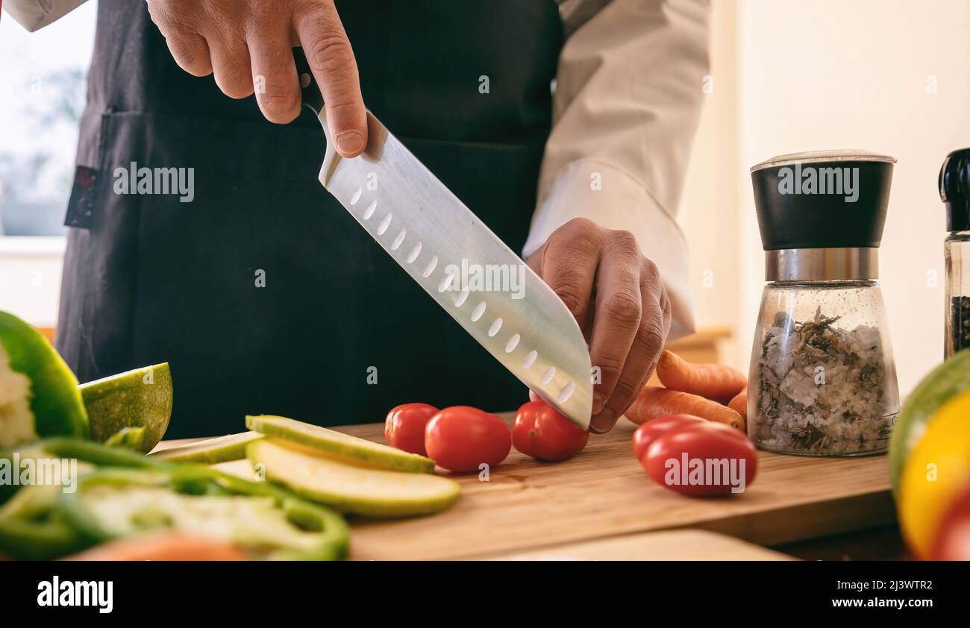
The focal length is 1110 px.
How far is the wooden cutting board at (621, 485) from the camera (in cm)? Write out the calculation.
Edge pixels: (351, 527), (891, 503)
Physical span ≈ 18.7 cm
Span in pixels = sqrt((891 - 351)^2 + (527 - 503)^2) = 541 px
Distance = focal length * physical span / span in pixels = 1110 * 18.7 / 541 = 38.4 cm
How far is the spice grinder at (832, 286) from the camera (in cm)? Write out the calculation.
Edge pixels: (822, 151), (822, 457)
Physical span ≈ 12.6 cm
Span in pixels = 457 - 151 = 306 px
Distance = focal length * physical span / span in pixels = 1110 * 12.6 / 306 = 45.7 cm
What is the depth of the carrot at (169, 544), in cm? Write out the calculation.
Edge pixels: (69, 558), (247, 557)
Physical span ≈ 4.8 cm
Span in pixels = sqrt((247 - 69)^2 + (558 - 557)^2) = 178 px
Distance = focal length * physical span / span in pixels = 1110 * 4.8 / 178 = 29.9 cm
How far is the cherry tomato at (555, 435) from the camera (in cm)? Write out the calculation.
Edge pixels: (518, 409), (581, 452)
Physical span ≈ 3.1 cm
Span in pixels = sqrt((581 - 518)^2 + (452 - 409)^2) = 76 px
Distance = focal length * physical span / span in pixels = 1110 * 3.1 / 76 = 45.3 cm
